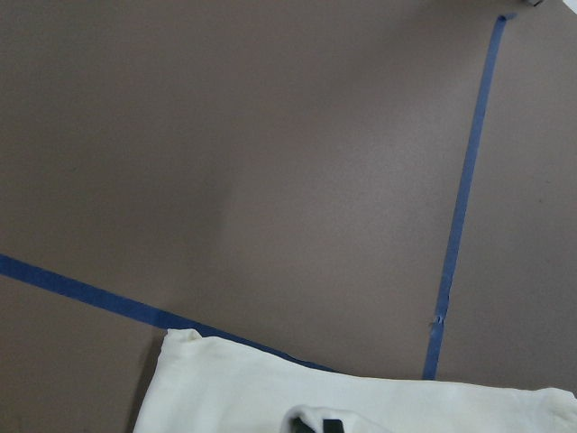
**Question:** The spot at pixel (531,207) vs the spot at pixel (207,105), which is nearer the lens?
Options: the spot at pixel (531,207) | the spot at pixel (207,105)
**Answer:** the spot at pixel (207,105)

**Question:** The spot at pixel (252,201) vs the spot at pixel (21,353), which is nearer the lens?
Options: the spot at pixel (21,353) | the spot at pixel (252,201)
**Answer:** the spot at pixel (21,353)

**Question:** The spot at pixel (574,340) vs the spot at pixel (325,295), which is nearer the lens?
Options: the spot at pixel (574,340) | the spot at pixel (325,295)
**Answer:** the spot at pixel (325,295)

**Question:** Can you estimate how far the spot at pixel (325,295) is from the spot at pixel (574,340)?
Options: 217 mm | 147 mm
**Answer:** 217 mm

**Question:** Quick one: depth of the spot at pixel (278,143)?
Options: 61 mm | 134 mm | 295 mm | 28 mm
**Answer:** 295 mm

